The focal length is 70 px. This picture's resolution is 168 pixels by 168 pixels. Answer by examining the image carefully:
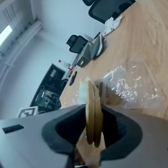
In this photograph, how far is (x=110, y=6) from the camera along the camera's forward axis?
50.7cm

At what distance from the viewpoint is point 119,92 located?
0.165 meters

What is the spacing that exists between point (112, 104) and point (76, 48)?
1.712m

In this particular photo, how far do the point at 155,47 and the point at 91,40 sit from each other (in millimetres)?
1995

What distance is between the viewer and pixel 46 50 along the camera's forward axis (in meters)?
2.555

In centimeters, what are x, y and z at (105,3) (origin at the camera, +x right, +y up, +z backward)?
(21.9, 88.4, -49.6)

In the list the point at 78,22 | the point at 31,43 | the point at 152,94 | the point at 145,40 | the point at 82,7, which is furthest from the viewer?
the point at 31,43

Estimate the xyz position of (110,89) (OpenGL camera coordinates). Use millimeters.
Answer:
(73, -16, -198)

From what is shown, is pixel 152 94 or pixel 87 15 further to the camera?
pixel 87 15

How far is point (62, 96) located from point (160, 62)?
31.57 inches

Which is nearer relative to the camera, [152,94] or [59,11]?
[152,94]

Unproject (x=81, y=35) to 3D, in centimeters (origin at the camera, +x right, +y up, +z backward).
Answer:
(-8.7, 131.7, -174.7)

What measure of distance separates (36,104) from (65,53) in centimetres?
231.6

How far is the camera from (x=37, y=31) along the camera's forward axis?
1964 mm

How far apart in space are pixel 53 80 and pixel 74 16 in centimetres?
228.1

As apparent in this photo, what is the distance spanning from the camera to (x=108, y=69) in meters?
0.247

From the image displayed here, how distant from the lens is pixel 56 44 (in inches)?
101.62

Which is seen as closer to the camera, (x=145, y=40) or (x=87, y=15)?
(x=145, y=40)

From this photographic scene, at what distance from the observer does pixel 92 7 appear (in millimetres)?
579

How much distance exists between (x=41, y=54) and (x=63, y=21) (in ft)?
5.194

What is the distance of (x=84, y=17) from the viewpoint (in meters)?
1.186

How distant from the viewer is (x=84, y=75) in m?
0.474

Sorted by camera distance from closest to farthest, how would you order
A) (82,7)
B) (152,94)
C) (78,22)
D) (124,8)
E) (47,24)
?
(152,94) < (124,8) < (82,7) < (78,22) < (47,24)
